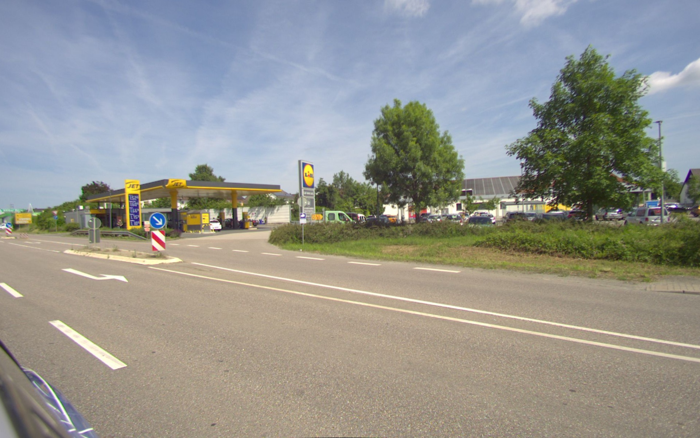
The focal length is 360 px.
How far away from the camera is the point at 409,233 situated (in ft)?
63.9

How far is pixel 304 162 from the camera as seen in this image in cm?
2874

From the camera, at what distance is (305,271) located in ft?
37.1

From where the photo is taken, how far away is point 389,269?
1117 cm

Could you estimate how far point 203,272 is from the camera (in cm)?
1120

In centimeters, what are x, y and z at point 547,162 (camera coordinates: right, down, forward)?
(1011, -269, 1814)

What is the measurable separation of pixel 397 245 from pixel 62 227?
68962mm

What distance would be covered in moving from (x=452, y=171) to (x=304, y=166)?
12.2 metres

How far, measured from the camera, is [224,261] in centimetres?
1448

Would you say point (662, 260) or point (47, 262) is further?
point (47, 262)

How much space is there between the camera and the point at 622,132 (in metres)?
17.6

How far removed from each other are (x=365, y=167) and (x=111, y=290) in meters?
15.7

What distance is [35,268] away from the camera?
42.7 ft

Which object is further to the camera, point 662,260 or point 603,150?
point 603,150

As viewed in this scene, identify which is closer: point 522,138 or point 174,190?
point 522,138

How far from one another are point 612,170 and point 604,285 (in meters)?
13.0

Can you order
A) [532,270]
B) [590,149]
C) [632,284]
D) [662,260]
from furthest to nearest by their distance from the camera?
[590,149] → [662,260] → [532,270] → [632,284]

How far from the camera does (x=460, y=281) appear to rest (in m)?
8.64

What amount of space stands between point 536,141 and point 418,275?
44.5 feet

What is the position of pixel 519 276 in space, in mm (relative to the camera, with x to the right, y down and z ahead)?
(4508, 1468, 9389)

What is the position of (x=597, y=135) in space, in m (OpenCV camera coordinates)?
(11.81, -3.71, 17.02)

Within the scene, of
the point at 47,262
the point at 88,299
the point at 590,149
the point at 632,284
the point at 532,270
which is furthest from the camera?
the point at 590,149

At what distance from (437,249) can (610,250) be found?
6219 mm
